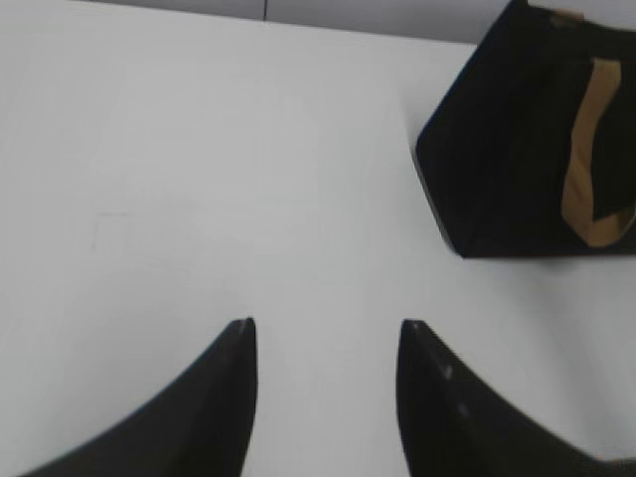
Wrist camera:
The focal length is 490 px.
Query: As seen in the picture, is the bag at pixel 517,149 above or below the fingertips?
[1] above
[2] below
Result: [1]
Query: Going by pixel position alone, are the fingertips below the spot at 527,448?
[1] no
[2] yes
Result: [1]
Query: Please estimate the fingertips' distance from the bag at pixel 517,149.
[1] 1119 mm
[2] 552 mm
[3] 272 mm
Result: [3]
